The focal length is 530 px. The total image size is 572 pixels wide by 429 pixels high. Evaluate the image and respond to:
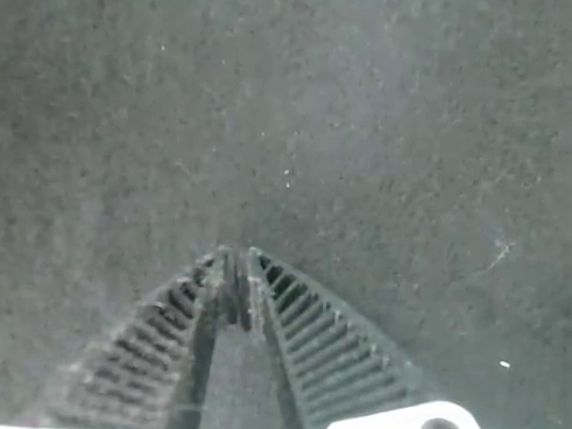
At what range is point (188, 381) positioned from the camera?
3.65 inches

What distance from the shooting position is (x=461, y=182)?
135 mm

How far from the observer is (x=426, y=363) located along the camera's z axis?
5.50 inches

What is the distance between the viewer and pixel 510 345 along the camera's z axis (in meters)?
0.14

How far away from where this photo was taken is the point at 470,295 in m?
0.14

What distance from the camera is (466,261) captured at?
0.14 m

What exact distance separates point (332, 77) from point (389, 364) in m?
0.07

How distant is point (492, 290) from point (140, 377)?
0.307 feet

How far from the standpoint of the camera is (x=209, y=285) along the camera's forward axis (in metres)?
0.11

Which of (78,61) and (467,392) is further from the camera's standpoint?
(467,392)

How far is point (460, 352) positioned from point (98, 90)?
112mm

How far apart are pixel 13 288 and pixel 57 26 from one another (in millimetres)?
61

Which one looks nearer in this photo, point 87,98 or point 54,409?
point 54,409

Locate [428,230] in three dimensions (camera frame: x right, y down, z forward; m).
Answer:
(0.036, 0.004, 0.135)

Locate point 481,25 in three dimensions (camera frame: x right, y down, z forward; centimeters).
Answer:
(4.8, -4.7, 13.0)

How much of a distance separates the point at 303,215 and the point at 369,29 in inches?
1.87

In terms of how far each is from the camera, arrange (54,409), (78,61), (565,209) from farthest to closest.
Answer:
(565,209)
(78,61)
(54,409)

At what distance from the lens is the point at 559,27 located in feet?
0.43

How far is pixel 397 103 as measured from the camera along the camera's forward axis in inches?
5.11

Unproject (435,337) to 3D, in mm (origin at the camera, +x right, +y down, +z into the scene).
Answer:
(39, 32, 139)

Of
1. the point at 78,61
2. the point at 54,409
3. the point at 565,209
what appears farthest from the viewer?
the point at 565,209

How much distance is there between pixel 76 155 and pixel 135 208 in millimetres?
18

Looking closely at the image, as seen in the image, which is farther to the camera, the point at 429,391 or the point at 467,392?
the point at 467,392
